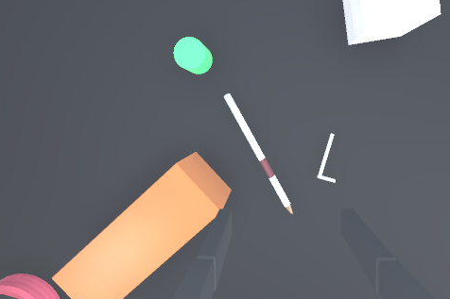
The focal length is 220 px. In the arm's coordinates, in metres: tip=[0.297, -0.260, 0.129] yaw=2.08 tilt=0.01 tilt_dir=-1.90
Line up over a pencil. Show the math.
Pencil: pixel (258, 152)
Going straight down, the gripper lands at: (277, 170)
Offset right in the picture ≈ -0.020 m
Offset up in the picture ≈ 0.020 m
Picture right, in the arm's axes = (cos(yaw), sin(yaw)) = (cos(2.08), sin(2.08)) = (-0.487, 0.873)
Picture up, in the arm's axes = (-sin(yaw), cos(yaw)) = (-0.873, -0.487)
Move = offset right × picture right + offset up × picture up = -0.020 × (-0.487, 0.873) + 0.020 × (-0.873, -0.487) = (-0.008, -0.027) m
Goal = tip + move = (0.297, -0.260) + (-0.008, -0.027) = (0.289, -0.287) m
Length of the move = √((-0.008)² + (-0.027)²) = 0.028 m
Already lined up (within 0.02 m)? 0.028 ≥ 0.02, so no
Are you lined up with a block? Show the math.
Block: pixel (144, 236)
Going straight down, the gripper lands at: (277, 170)
Offset right in the picture ≈ -0.114 m
Offset up in the picture ≈ -0.042 m
Picture right, in the arm's axes = (cos(yaw), sin(yaw)) = (cos(2.08), sin(2.08)) = (-0.487, 0.873)
Picture up, in the arm's axes = (-sin(yaw), cos(yaw)) = (-0.873, -0.487)
Move = offset right × picture right + offset up × picture up = -0.114 × (-0.487, 0.873) + (-0.042) × (-0.873, -0.487) = (0.092, -0.079) m
Goal = tip + move = (0.297, -0.260) + (0.092, -0.079) = (0.389, -0.339) m
Length of the move = √(0.092² + (-0.079)²) = 0.121 m
Lined up (within 0.02 m)? 0.121 ≥ 0.02, so no
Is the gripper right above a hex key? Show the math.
Hex key: pixel (324, 161)
Going straight down, the gripper lands at: (277, 170)
Offset right in the picture ≈ 0.047 m
Offset up in the picture ≈ 0.010 m
Picture right, in the arm's axes = (cos(yaw), sin(yaw)) = (cos(2.08), sin(2.08)) = (-0.487, 0.873)
Picture up, in the arm's axes = (-sin(yaw), cos(yaw)) = (-0.873, -0.487)
Move = offset right × picture right + offset up × picture up = 0.047 × (-0.487, 0.873) + 0.010 × (-0.873, -0.487) = (-0.032, 0.036) m
Goal = tip + move = (0.297, -0.260) + (-0.032, 0.036) = (0.265, -0.224) m
Length of the move = √((-0.032)² + 0.036²) = 0.048 m
Lined up (within 0.02 m)? 0.048 ≥ 0.02, so no
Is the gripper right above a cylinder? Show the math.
Cylinder: pixel (193, 55)
Going straight down, the gripper lands at: (277, 170)
Offset right in the picture ≈ -0.075 m
Offset up in the picture ≈ 0.112 m
Picture right, in the arm's axes = (cos(yaw), sin(yaw)) = (cos(2.08), sin(2.08)) = (-0.487, 0.873)
Picture up, in the arm's axes = (-sin(yaw), cos(yaw)) = (-0.873, -0.487)
Move = offset right × picture right + offset up × picture up = -0.075 × (-0.487, 0.873) + 0.112 × (-0.873, -0.487) = (-0.061, -0.120) m
Goal = tip + move = (0.297, -0.260) + (-0.061, -0.120) = (0.236, -0.380) m
Length of the move = √((-0.061)² + (-0.120)²) = 0.135 m
Lined up (within 0.02 m)? 0.135 ≥ 0.02, so no
